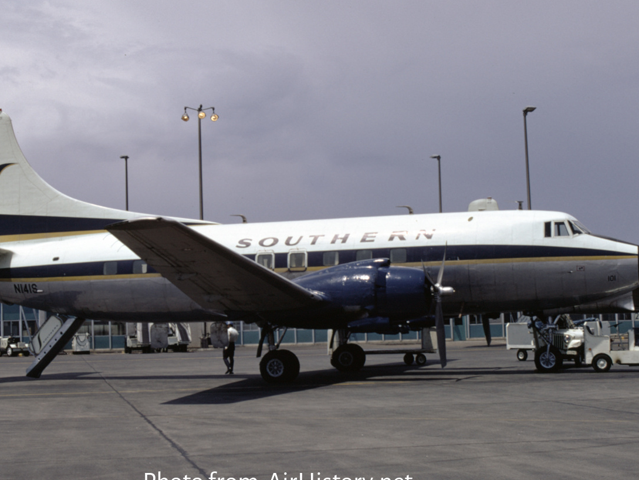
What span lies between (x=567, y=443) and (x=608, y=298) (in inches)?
459

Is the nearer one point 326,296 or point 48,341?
point 326,296

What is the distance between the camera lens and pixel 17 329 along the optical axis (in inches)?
1920

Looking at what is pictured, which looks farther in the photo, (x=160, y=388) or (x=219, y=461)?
(x=160, y=388)

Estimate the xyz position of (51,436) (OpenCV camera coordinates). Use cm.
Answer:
(-402, 296, 933)

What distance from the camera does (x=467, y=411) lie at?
36.4 feet

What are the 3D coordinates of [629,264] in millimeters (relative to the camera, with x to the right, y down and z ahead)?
(8405, 679, 17960)

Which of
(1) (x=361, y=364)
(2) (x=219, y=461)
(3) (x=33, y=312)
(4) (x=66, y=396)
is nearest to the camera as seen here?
(2) (x=219, y=461)

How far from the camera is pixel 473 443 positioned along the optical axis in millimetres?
8237

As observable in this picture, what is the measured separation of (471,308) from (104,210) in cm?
1230

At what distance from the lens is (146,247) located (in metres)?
14.0

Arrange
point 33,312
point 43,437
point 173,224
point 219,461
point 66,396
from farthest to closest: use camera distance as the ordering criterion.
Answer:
point 33,312
point 66,396
point 173,224
point 43,437
point 219,461

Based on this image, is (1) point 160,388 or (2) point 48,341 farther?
(2) point 48,341

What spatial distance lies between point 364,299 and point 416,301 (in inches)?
50.9

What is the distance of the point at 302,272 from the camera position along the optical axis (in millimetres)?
18884

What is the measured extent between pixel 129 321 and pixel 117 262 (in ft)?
6.56

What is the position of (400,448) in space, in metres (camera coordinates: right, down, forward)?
(1.00, 2.58, 7.96)

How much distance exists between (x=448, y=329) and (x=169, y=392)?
124ft

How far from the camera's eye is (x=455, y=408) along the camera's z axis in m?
11.6

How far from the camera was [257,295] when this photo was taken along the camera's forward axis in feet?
50.6

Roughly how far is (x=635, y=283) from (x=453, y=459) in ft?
42.4

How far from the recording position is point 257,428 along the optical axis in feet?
31.8

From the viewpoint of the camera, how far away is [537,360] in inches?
743
